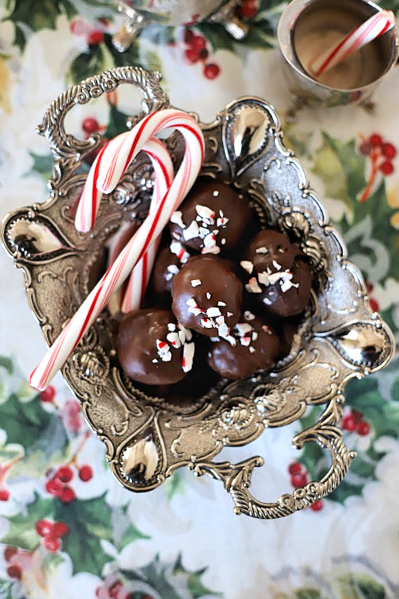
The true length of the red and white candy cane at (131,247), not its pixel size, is 133 millimeters.
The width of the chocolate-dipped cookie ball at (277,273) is 39 millimeters.
